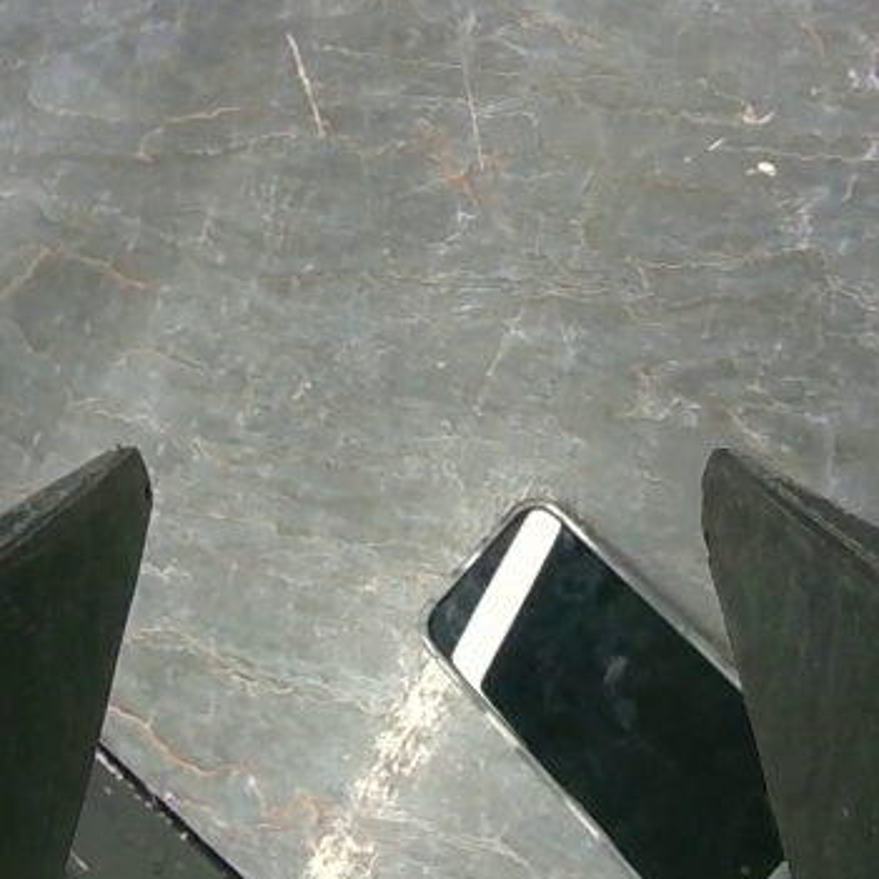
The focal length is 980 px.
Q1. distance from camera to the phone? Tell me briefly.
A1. Somewhere near 34.4 cm.

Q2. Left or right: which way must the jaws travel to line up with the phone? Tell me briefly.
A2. Right.

